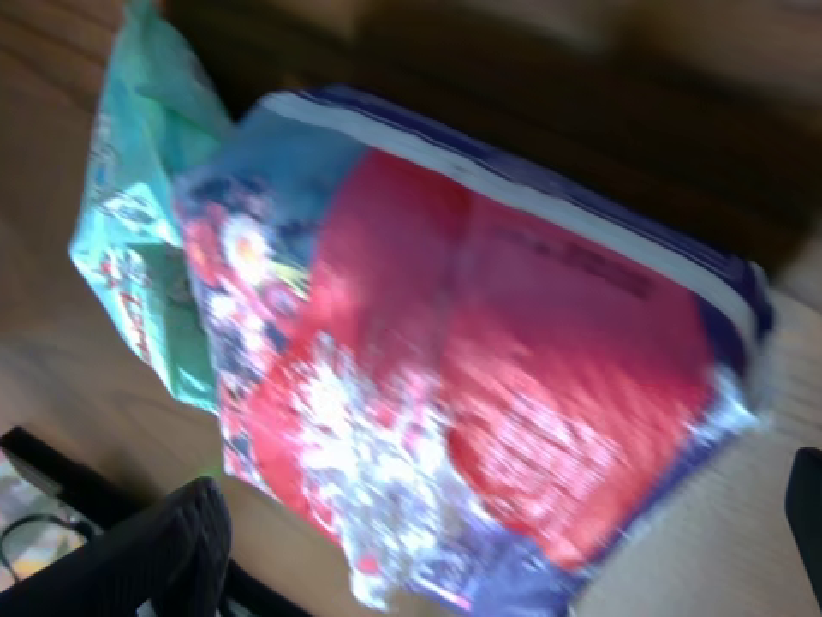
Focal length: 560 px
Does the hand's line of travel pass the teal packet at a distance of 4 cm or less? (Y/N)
N
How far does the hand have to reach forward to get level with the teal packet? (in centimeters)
7.4 cm
